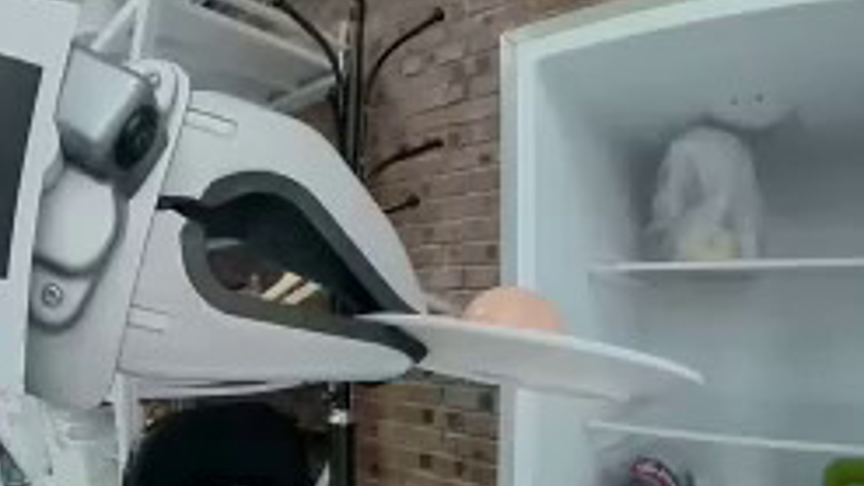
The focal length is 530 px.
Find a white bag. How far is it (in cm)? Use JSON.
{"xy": [708, 183], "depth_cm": 66.4}
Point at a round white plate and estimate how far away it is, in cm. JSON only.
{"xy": [466, 351], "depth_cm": 19.7}
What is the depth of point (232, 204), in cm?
16.7
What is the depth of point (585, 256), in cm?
67.6
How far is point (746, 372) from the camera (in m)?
0.801
